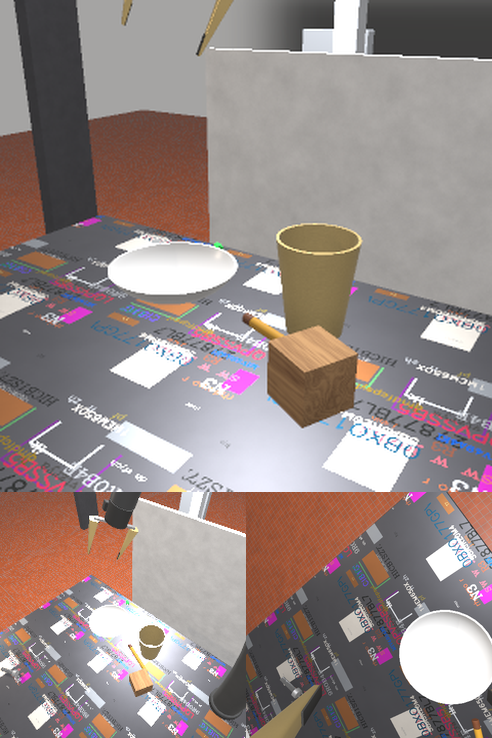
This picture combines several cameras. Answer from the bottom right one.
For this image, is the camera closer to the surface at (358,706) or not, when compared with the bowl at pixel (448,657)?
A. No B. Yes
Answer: A.
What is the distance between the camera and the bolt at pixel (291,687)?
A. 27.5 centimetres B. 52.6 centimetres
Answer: B.
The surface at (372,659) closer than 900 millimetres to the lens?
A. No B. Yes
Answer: B.
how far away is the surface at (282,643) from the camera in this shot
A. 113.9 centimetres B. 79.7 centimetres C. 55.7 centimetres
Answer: C.
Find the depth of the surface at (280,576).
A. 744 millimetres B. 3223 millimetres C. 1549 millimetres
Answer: C.
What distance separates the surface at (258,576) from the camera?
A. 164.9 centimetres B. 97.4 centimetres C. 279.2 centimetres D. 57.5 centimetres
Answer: A.
